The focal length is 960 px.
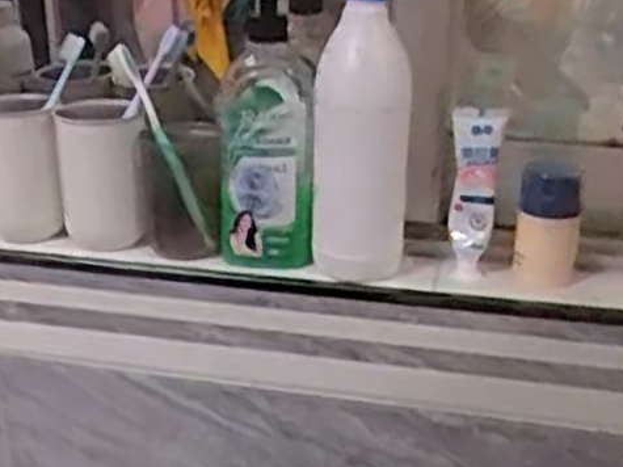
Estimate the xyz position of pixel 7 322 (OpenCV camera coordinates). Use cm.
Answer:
(-27.7, 8.1, 87.3)

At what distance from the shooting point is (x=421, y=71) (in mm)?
783

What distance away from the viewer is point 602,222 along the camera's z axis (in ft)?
2.95

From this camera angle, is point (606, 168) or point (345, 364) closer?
point (345, 364)

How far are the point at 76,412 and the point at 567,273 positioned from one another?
18.19 inches

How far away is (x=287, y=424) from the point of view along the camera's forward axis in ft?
2.76

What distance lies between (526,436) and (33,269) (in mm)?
458

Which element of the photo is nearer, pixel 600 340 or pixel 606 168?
pixel 600 340

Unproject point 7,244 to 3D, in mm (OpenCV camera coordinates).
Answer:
(-274, 10, 867)

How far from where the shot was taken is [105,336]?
2.832 feet

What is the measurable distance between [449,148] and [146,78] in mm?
271

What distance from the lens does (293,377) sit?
2.728 ft

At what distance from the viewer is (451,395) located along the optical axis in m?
0.81

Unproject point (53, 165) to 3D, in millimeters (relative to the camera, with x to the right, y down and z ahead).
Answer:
(-226, -59, 844)

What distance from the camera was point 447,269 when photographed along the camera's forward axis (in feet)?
2.77

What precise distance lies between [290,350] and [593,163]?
360 millimetres

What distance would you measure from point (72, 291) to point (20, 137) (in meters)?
0.14

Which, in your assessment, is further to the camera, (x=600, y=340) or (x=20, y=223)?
(x=20, y=223)

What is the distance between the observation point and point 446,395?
811 millimetres

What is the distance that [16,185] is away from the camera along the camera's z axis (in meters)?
0.85

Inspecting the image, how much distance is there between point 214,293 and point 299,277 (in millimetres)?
75
